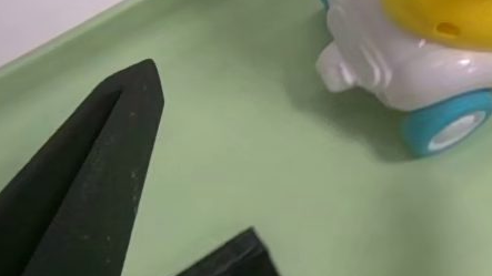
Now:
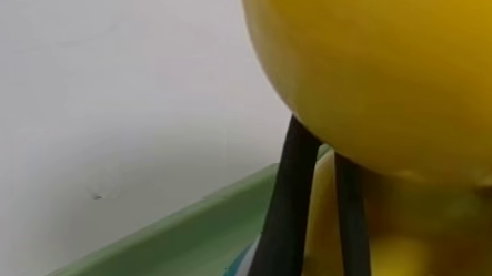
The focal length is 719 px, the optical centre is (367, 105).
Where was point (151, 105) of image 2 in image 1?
out of view
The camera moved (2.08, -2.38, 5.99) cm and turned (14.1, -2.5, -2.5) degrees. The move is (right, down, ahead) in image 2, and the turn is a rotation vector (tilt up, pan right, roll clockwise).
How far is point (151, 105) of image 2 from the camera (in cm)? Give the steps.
Match in image 1: out of view, so can't triangulate
Estimated depth ≈ 19.7 cm
